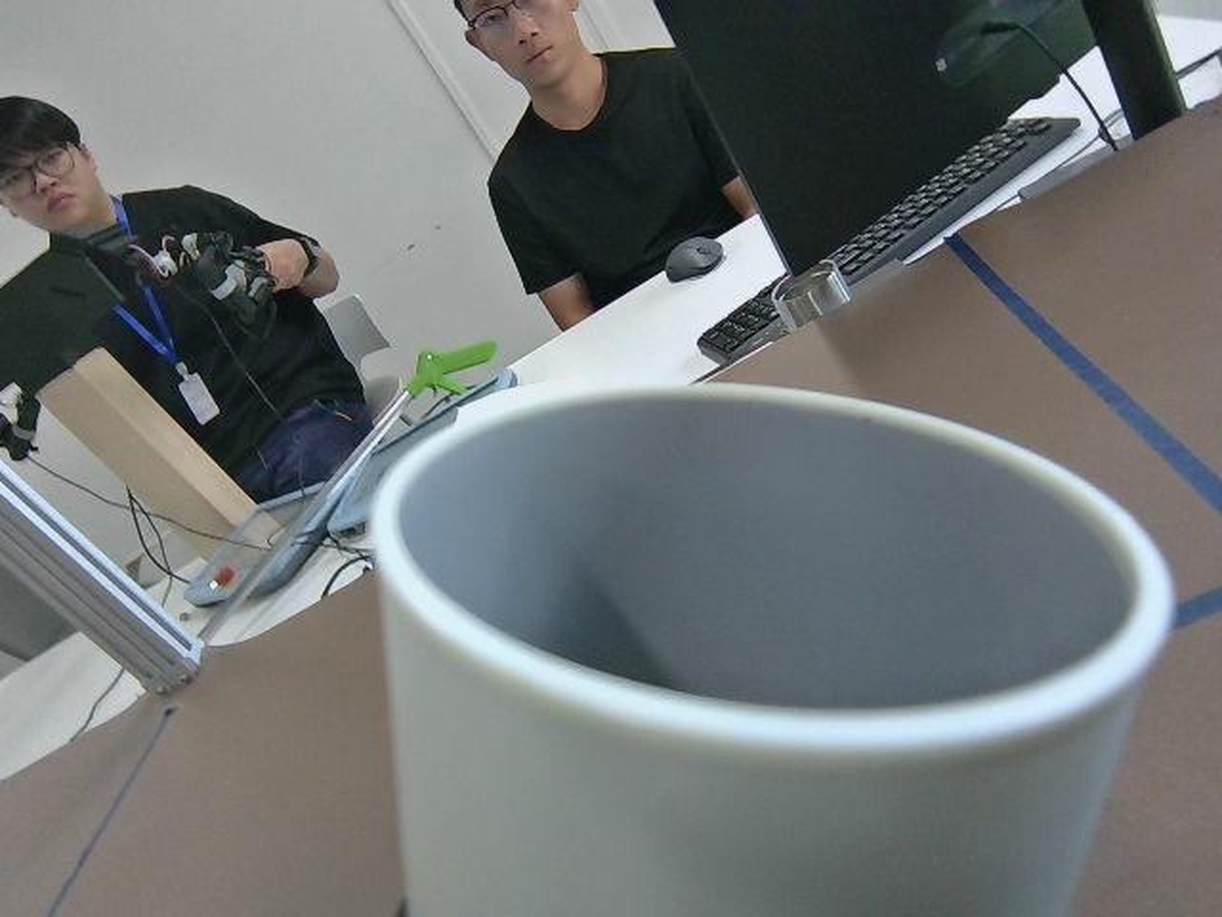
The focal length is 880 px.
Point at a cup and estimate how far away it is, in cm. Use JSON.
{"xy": [739, 650], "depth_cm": 13.2}
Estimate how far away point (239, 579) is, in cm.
127.3
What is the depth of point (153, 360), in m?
1.68
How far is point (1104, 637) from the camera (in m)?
0.09
